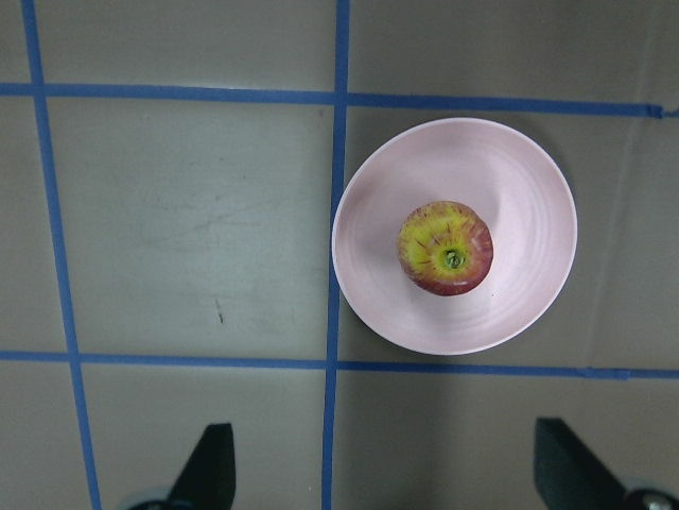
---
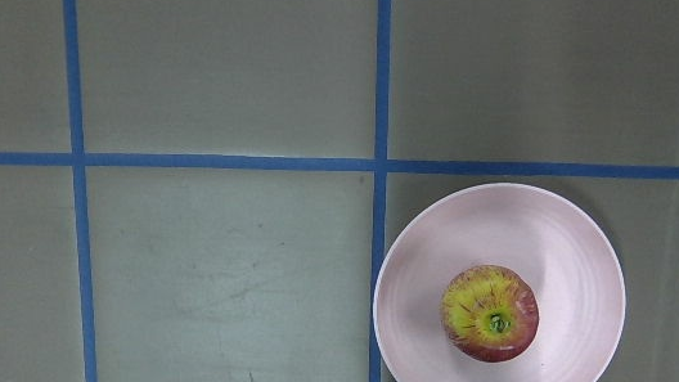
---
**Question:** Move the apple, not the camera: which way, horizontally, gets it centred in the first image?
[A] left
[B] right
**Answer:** A

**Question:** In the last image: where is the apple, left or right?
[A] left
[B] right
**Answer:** B

